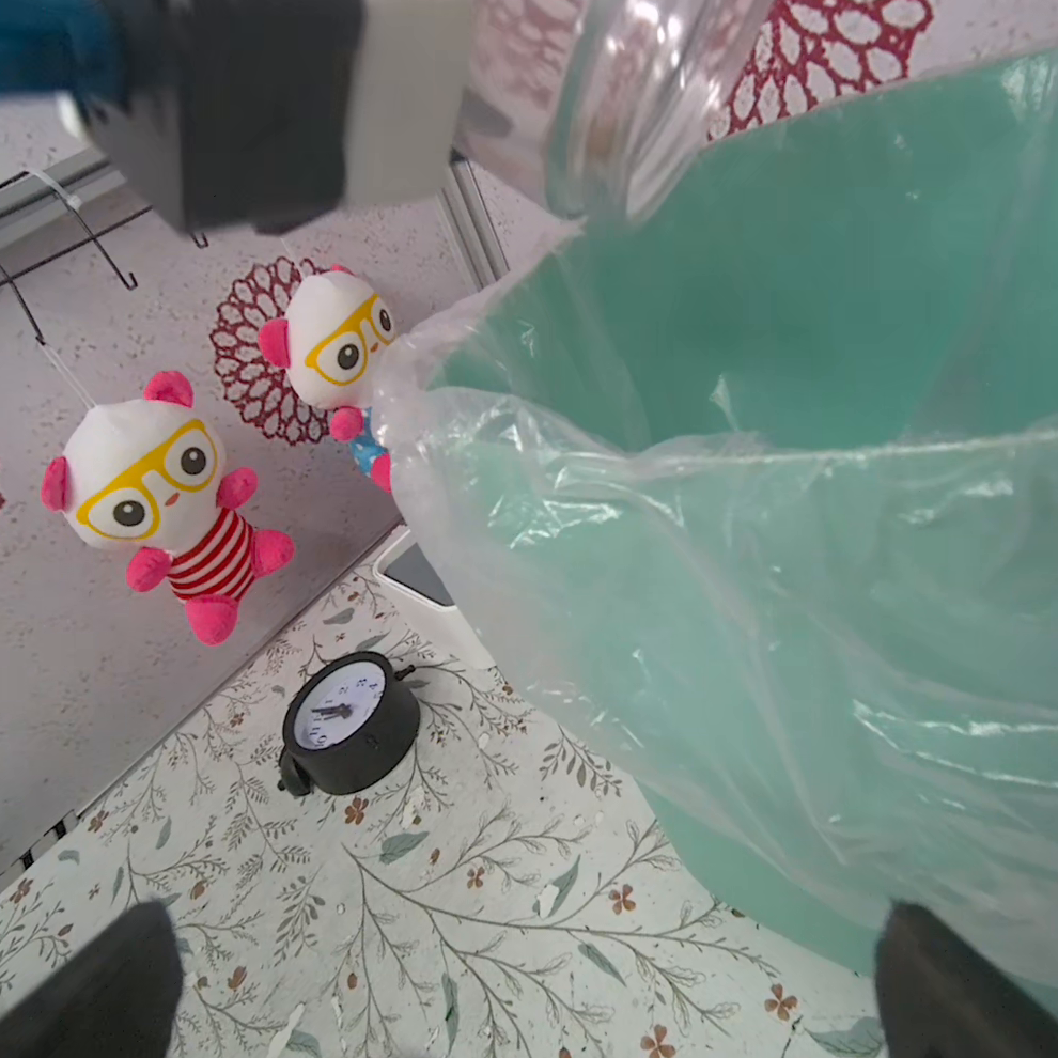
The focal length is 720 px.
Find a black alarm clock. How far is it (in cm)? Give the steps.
Pixel: (348, 730)
Edges: (346, 655), (352, 793)
Size in pixels = √((352 − 346)² + (793 − 655)²) = 138 px
True size ≈ 9.4 cm
Depth = focal length × true size ÷ size in pixels = 720 × 9.4 ÷ 138 = 49.0 cm
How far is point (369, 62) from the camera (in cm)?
9.5
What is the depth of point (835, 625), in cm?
13.9
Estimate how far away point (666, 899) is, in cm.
35.0
